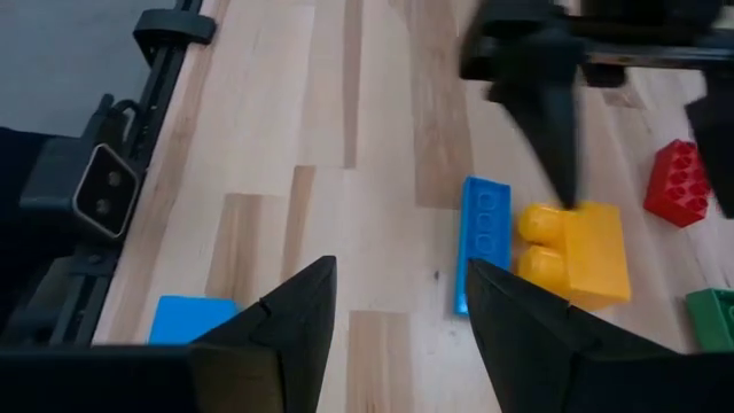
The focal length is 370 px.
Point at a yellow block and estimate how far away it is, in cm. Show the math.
Pixel: (575, 262)
Endpoints: (520, 259), (624, 254)
Span in pixels = sqrt((624 - 520)^2 + (259 - 254)^2) = 104 px
True span ≈ 6.3 cm
Depth = focal length * true span / span in pixels = 370 * 6.3 / 104 = 22.4 cm
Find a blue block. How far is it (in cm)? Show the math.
Pixel: (485, 235)
Endpoints: (459, 245), (510, 249)
Span in pixels = sqrt((510 - 459)^2 + (249 - 245)^2) = 51 px
True span ≈ 3.4 cm
Depth = focal length * true span / span in pixels = 370 * 3.4 / 51 = 24.7 cm
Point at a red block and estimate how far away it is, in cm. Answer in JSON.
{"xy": [679, 189], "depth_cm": 27.4}
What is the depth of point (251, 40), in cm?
31.6
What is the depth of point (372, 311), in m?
0.230
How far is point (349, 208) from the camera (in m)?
0.258
